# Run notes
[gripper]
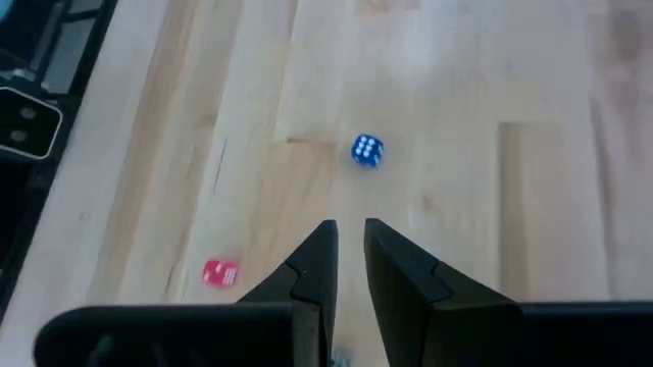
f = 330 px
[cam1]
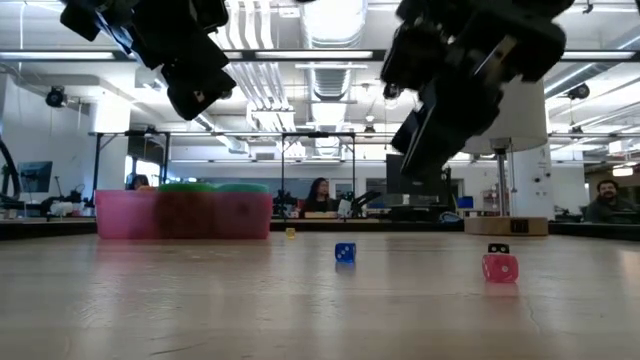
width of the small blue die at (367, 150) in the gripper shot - 1.8 cm
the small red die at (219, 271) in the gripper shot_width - 1.9 cm
